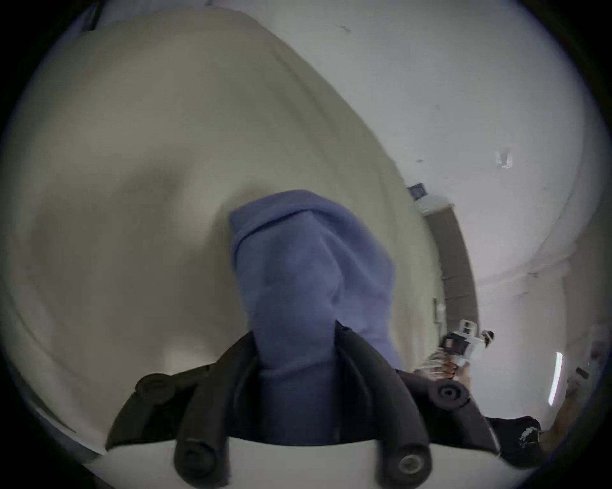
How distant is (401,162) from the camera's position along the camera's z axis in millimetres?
1090

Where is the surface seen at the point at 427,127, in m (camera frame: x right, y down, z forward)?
(0.754, -0.737, 0.799)

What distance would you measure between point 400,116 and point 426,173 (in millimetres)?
541

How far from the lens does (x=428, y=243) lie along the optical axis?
110.7 centimetres

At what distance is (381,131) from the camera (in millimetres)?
906

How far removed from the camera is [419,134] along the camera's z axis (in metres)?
0.860

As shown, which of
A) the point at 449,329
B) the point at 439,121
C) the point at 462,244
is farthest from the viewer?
the point at 462,244

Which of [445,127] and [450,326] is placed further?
[450,326]

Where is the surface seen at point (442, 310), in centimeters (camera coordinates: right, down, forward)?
(89.9, 43.3, 92.0)

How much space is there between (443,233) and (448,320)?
72.1cm

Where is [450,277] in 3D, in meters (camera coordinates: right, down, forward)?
(1.109, 0.250, 1.087)

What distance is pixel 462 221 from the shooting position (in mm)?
1528

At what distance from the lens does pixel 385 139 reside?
95.4 centimetres

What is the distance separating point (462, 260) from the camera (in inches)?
41.99

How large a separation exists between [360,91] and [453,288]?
144.7 cm

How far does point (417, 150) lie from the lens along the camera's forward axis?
3.201 ft

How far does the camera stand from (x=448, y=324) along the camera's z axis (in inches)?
37.99

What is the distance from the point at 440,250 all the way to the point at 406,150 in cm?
84.1

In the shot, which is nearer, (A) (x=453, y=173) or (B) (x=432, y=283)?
(B) (x=432, y=283)

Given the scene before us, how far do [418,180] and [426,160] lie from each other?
0.204 m

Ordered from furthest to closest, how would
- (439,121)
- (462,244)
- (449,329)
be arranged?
(462,244)
(449,329)
(439,121)

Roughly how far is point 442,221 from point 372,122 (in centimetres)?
105.3
